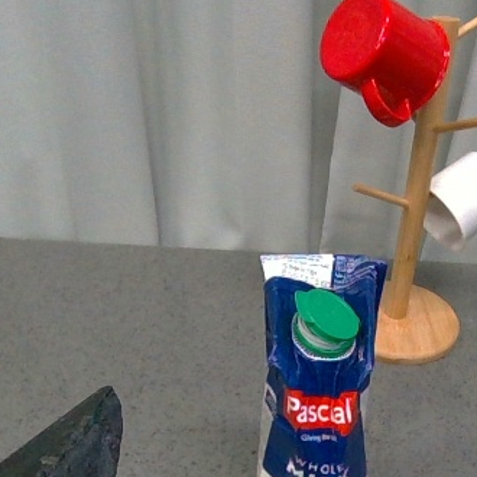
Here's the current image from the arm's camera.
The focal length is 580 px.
### In top-left-origin pixel coordinates, would checking whether the y of the cup is below the y of the red mug numerically return true?
no

### In the camera's view, should the gripper head right or left to get from the cup to the red mug?
left

### Suppose someone nudged the red mug farther from the gripper. In the camera's view, would it shift left or right?
right

### In a left-right flipped copy of this image, is the cup to the right or left of the gripper?
left

